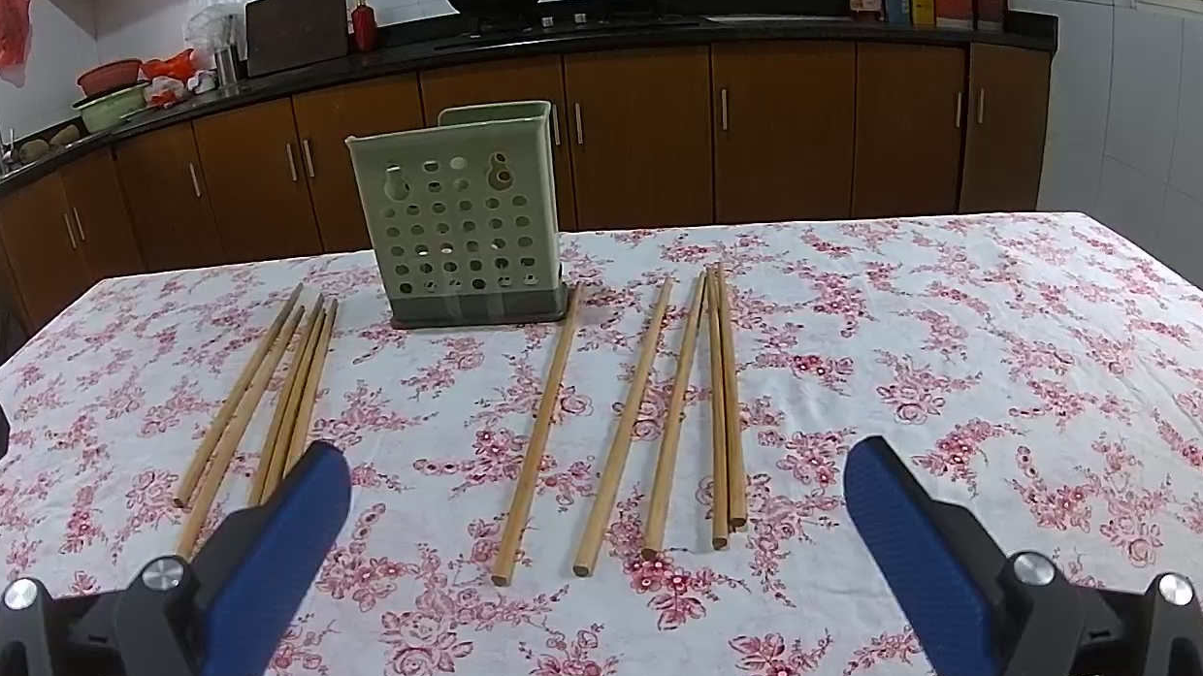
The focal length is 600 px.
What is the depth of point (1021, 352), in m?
0.328
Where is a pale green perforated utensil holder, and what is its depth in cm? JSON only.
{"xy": [459, 198], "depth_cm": 38.0}
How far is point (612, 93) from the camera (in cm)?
149.6
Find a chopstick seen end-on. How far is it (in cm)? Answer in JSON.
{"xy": [697, 299], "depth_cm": 42.5}
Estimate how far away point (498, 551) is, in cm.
23.7
